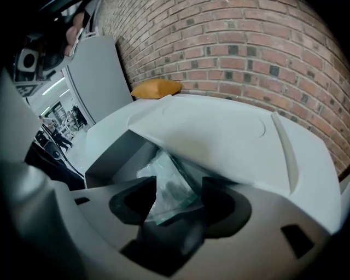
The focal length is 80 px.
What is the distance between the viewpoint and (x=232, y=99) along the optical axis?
1.128 ft

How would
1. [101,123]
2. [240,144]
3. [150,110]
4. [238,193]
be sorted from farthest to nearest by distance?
[101,123] → [150,110] → [240,144] → [238,193]

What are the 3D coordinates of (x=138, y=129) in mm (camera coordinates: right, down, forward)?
(-65, -14, 131)

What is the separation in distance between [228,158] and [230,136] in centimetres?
3.1

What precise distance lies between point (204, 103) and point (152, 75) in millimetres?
637

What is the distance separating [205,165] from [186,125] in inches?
2.53

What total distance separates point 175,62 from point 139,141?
511mm

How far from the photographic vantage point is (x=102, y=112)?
654 millimetres

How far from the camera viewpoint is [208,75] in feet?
1.128

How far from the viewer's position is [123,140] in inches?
5.67

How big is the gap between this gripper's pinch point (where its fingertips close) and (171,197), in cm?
2.9

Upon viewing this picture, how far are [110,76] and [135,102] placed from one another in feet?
1.564

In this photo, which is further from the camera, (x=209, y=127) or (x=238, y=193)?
(x=209, y=127)

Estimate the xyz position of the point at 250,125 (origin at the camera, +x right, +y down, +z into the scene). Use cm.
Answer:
(10.6, -1.7, 9.5)

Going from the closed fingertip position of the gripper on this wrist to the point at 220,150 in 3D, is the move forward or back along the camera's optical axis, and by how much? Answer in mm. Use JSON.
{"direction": "back", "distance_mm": 27}

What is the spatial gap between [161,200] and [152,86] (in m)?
0.492

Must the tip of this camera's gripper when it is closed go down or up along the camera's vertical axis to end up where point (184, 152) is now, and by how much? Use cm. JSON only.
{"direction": "up", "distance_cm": 3.7}

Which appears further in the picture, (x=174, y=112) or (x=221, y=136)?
(x=174, y=112)

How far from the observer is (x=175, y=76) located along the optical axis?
458 mm

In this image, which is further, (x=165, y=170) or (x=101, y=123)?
(x=101, y=123)

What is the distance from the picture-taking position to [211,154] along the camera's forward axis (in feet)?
0.260

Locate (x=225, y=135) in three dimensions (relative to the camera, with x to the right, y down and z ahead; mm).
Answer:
(59, -2, 92)

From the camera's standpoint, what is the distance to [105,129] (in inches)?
13.12

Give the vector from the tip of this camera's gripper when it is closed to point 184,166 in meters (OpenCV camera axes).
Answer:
(0.020, -0.008, 0.022)

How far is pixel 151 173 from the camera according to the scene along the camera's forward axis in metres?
0.134

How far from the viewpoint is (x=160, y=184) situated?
4.43 inches

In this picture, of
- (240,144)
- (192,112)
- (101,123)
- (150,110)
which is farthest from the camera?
(101,123)
